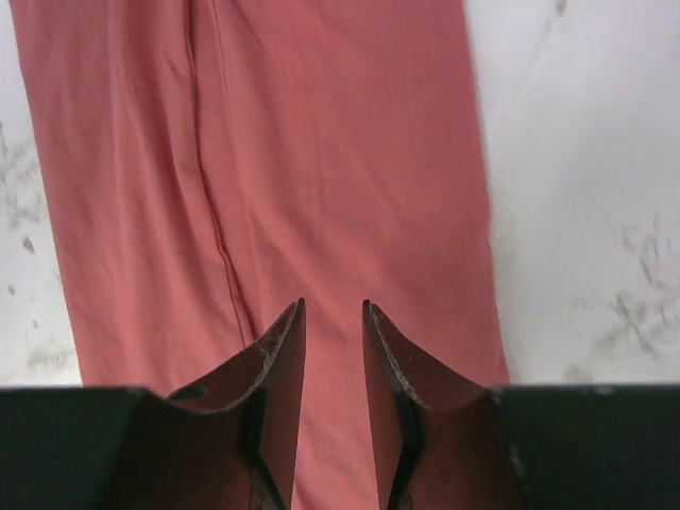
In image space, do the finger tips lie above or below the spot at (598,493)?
above
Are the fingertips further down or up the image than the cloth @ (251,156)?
down
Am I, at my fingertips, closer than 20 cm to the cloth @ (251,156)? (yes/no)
yes
